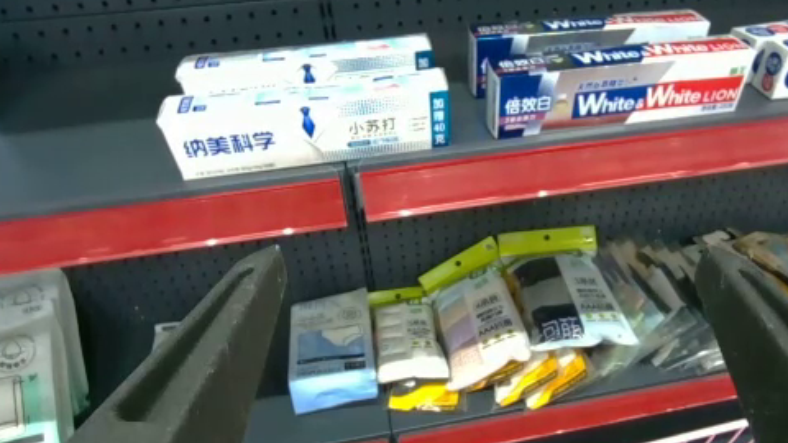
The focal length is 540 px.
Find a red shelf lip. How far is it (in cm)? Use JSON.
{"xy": [427, 187], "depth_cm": 43.6}
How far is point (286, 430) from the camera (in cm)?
72.9
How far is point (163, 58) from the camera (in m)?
0.609
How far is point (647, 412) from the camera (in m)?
0.753
